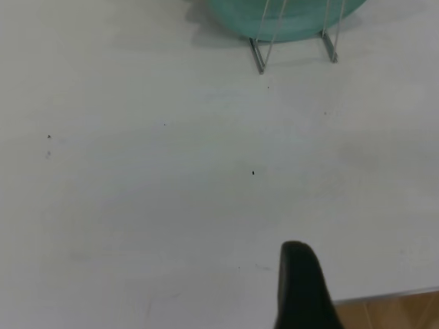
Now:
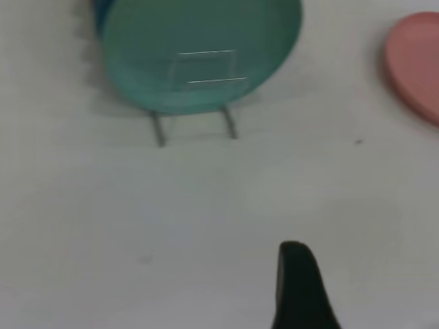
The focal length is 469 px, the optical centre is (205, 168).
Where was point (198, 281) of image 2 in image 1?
[302, 194]
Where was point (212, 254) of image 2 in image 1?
[316, 170]
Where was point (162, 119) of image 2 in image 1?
[261, 47]
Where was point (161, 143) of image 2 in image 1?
[261, 71]
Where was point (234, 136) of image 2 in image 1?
[335, 60]
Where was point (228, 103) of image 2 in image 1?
[327, 29]
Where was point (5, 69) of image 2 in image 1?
[116, 12]
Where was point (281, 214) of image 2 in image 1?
[386, 132]
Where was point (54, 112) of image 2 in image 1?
[160, 47]
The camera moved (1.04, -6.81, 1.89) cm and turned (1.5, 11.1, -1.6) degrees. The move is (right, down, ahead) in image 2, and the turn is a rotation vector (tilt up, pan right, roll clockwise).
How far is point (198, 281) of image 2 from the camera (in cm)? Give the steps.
Match in image 1: (302, 194)
Lens distortion: small
Corrected for the turn = (302, 194) rotated by (-1.5, -11.1, 1.6) degrees = (209, 207)
Shift in y = 207 - 281 = -74 px
Pixels from centre = 207 - 168 = 39 px
Depth = (focal length * move down - pixels from centre * move ahead) / shift = (469 * (-6.81) - 39 * 1.89) / (-74) = (-3193.89 - 73.71) / (-74) = -3267.6 / (-74) = 44.2 cm
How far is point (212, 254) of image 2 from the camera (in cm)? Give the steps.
Match in image 1: (316, 170)
Lens distortion: small
Corrected for the turn = (316, 170) rotated by (-1.5, -11.1, 1.6) degrees = (223, 184)
Shift in y = 184 - 254 = -70 px
Pixels from centre = 184 - 168 = 16 px
Depth = (focal length * move down - pixels from centre * move ahead) / shift = (469 * (-6.81) - 16 * 1.89) / (-70) = (-3193.89 - 30.24) / (-70) = -3224.13 / (-70) = 46.1 cm
